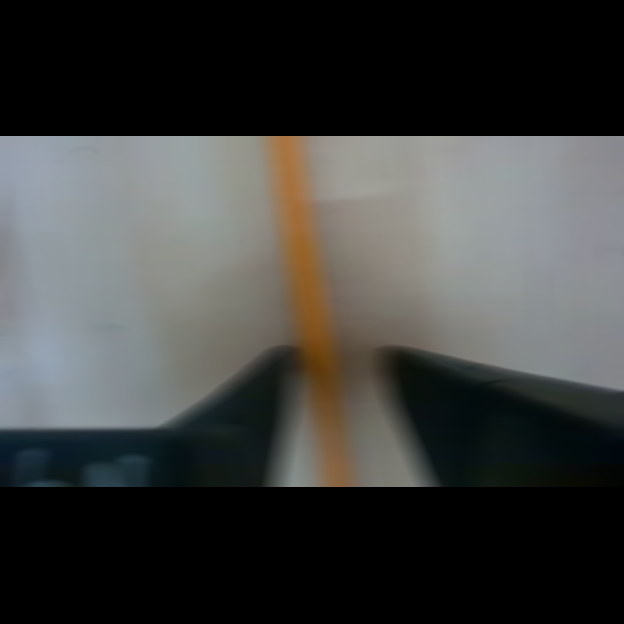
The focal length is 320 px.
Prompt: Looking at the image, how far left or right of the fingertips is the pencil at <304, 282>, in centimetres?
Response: That's 1.3 cm to the left.

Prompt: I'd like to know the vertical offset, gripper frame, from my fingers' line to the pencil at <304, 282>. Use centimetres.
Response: Go 2.9 cm up.

